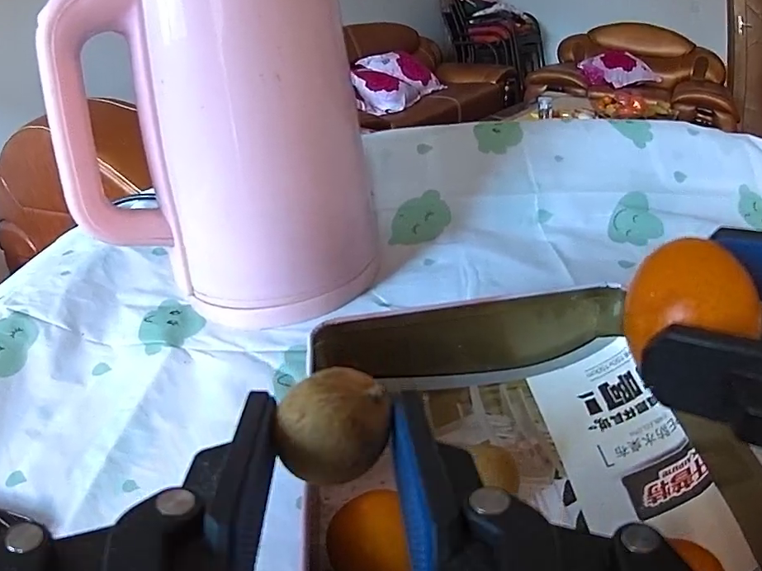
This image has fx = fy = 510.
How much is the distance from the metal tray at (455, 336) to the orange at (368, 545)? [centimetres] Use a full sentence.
Taking depth into account, the metal tray at (455, 336) and the orange at (368, 545) are 11.2 centimetres apart.
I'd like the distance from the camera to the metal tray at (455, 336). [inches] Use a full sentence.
The camera is separated from the metal tray at (455, 336) by 8.8 inches.
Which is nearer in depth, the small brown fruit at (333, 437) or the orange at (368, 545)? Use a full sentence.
Measured from the camera, the closer of the small brown fruit at (333, 437) and the orange at (368, 545) is the small brown fruit.
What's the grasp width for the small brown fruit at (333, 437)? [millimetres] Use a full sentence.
The width across the small brown fruit at (333, 437) works out to 25 millimetres.
